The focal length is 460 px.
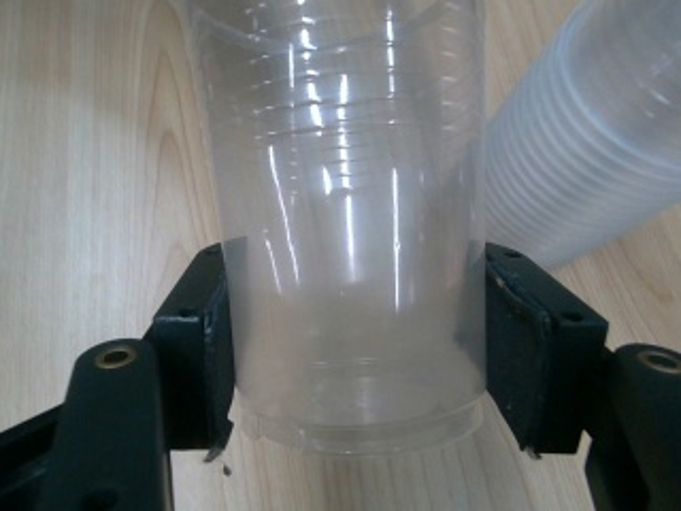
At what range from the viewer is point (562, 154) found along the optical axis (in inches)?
6.07

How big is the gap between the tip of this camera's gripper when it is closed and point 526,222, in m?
0.10

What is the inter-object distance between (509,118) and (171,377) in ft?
0.51

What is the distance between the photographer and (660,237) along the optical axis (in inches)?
9.52

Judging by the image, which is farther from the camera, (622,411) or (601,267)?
(601,267)

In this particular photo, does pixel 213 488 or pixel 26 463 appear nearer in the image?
pixel 26 463

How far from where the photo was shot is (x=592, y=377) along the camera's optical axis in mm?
75

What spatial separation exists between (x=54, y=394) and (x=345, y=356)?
14.7 cm

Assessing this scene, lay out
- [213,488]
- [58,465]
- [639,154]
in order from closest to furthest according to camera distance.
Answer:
1. [58,465]
2. [639,154]
3. [213,488]

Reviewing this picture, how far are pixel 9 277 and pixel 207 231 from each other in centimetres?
8.3

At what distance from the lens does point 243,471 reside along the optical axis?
0.17 meters

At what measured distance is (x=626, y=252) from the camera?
23.5 cm

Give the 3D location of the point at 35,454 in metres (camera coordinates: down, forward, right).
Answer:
(0.028, 0.063, -0.043)

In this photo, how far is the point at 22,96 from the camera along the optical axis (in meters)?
0.21

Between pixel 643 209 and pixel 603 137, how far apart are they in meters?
0.04

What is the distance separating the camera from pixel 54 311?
18.1 cm

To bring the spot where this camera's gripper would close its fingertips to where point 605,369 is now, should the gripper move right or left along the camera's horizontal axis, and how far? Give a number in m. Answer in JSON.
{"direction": "right", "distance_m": 0.039}

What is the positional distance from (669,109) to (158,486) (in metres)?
0.15

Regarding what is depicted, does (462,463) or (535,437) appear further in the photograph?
(462,463)

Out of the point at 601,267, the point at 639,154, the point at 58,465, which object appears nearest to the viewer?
the point at 58,465

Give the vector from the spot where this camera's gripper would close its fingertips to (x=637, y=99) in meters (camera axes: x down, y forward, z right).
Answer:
(-0.049, 0.018, 0.079)

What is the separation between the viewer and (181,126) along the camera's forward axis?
0.721ft

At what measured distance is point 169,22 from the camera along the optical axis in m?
0.24

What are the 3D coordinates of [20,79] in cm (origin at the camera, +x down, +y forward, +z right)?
(-8.6, 21.4, -15.6)

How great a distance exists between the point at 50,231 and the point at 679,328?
28.9 centimetres

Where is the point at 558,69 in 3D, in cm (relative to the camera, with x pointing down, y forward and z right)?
(-5.8, 14.9, 6.8)

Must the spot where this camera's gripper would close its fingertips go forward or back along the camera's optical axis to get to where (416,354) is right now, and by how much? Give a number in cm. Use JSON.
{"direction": "back", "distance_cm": 3.1}
